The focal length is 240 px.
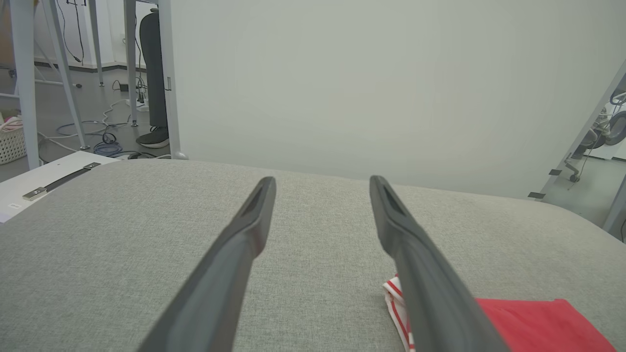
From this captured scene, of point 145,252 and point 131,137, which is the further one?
point 131,137

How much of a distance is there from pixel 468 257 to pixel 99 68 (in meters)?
2.956

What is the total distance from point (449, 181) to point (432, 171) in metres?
0.073

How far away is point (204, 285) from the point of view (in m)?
0.060

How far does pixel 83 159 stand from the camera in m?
0.735

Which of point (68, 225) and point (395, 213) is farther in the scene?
point (68, 225)

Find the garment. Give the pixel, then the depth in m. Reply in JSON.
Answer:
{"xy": [528, 322], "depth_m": 0.237}

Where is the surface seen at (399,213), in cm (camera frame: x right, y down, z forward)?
(3.1, 1.6, 8.3)

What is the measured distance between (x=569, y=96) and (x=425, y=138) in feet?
1.350

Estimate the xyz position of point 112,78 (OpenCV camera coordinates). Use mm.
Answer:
(-1872, -840, 2171)

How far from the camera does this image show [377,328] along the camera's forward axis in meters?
0.219

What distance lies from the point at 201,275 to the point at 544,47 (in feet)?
2.830

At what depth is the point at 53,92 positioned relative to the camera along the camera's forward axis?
1.789 metres

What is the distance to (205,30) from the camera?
21.93 inches

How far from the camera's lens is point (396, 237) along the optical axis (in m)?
0.078

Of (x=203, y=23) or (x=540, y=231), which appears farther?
(x=203, y=23)

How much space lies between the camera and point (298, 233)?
308 millimetres

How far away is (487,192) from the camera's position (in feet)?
2.542
